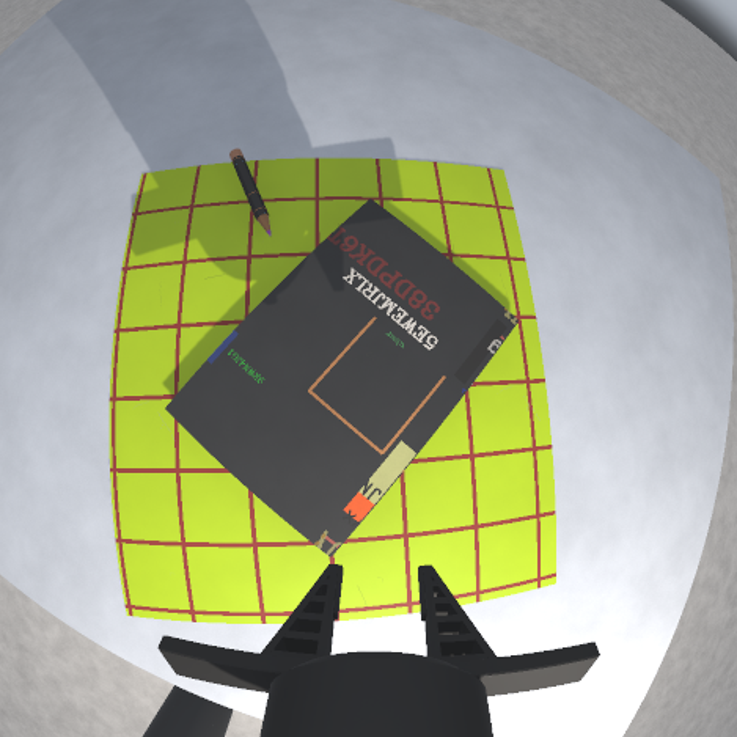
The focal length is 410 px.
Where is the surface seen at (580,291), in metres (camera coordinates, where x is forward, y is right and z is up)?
(0.290, 0.169, 0.062)

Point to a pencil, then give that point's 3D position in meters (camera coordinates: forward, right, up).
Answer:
(250, 189), at (0.262, -0.084, 0.128)

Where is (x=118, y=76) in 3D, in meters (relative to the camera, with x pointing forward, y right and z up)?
(0.290, -0.261, 0.308)

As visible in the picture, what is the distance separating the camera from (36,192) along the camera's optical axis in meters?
0.26

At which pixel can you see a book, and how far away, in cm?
(343, 374), 23.9 cm

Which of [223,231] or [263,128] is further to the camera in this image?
[263,128]

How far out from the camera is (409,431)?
23.7cm

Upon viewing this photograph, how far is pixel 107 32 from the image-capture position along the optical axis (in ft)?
1.01

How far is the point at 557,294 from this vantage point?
286 millimetres

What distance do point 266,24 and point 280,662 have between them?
52.0 centimetres

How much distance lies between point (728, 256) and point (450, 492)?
1.446 feet

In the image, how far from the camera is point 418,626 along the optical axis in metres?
0.23

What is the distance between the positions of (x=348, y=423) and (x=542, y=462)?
0.14m

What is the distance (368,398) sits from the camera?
238 millimetres

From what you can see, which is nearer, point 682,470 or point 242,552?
point 242,552

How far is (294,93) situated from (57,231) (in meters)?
0.23

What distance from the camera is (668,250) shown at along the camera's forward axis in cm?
31.7

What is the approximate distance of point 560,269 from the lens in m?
0.29
